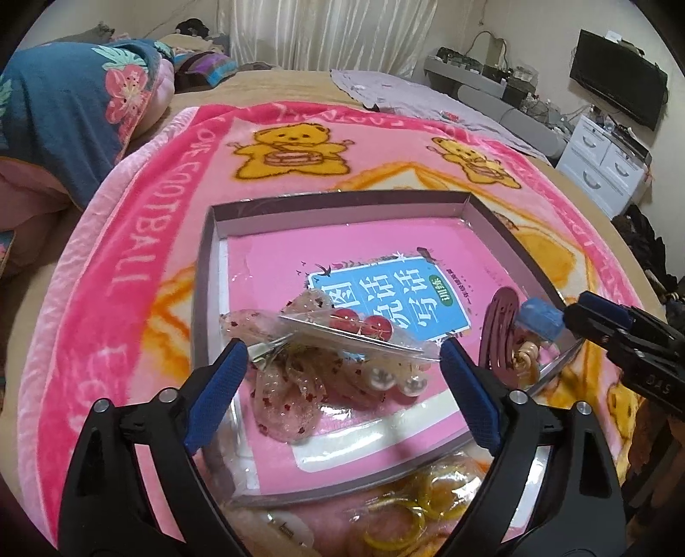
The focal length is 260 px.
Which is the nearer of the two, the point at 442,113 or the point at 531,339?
the point at 531,339

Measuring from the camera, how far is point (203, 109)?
42.1 cm

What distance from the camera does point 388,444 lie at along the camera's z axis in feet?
0.45

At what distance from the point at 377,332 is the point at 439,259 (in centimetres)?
14.3

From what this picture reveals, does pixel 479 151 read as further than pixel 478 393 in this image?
Yes

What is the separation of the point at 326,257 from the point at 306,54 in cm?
255.3

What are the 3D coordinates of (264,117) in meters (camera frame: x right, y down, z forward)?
(-0.157, -0.317, 0.454)

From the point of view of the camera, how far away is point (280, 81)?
850mm

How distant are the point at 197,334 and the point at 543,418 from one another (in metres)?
0.17

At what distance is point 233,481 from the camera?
0.352 ft

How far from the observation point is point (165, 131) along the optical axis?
35.8 cm

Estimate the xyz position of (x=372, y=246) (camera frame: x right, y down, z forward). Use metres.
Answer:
(0.030, -0.026, 0.254)

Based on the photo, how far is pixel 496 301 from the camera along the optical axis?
0.684 ft

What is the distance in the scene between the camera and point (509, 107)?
1390 millimetres

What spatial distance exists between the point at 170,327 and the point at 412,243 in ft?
0.79

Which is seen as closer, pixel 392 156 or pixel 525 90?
pixel 392 156

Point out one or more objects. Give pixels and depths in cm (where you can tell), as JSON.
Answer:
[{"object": "maroon hair clip", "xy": [499, 330], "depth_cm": 19.5}, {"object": "shallow grey box", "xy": [206, 266], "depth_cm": 18.2}, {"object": "packet", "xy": [420, 501]}, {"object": "small blue box", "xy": [540, 319], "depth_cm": 17.0}, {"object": "blue floral quilt", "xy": [64, 94]}]

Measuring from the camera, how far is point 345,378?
147 millimetres
